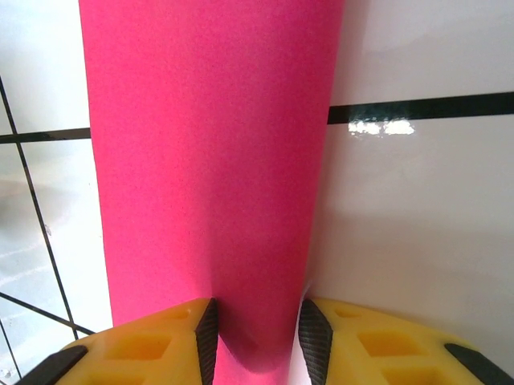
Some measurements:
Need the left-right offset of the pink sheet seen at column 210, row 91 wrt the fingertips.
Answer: Left by 0.5in.
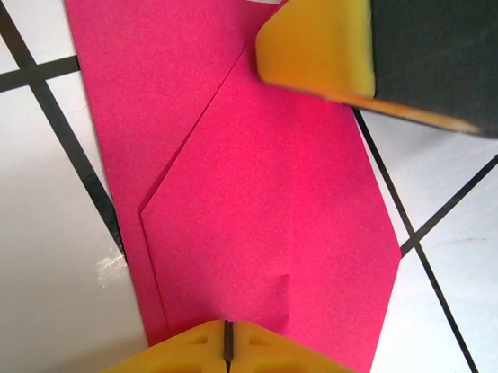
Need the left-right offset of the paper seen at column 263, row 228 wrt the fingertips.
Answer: Right by 0.4in.
